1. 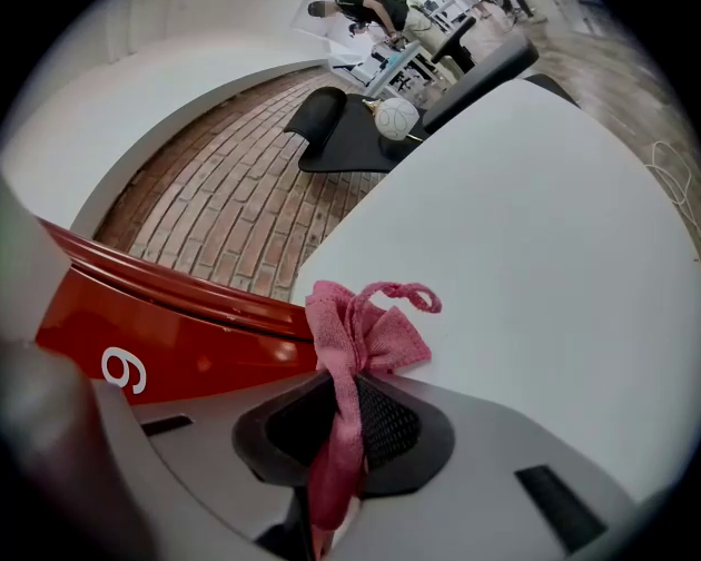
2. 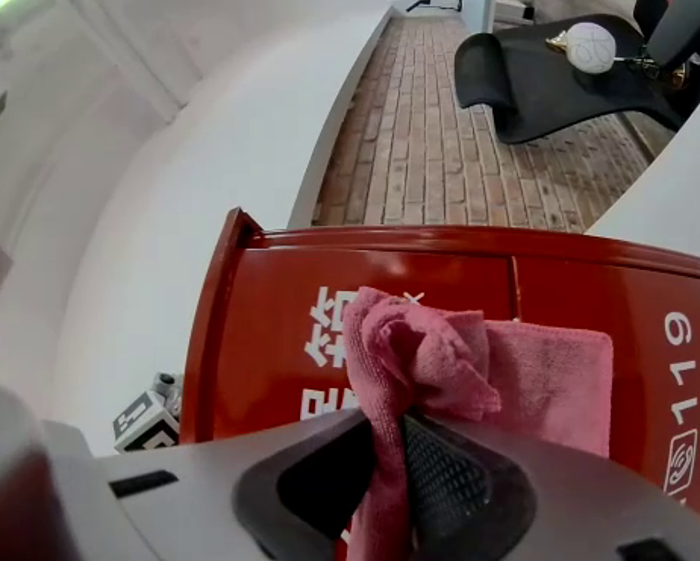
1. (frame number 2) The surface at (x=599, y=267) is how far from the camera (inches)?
3.8 in
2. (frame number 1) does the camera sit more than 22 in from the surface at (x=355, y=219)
No
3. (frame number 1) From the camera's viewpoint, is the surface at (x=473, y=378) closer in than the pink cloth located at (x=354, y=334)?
Yes
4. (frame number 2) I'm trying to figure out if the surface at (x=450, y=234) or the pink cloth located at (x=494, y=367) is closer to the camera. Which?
The pink cloth located at (x=494, y=367)
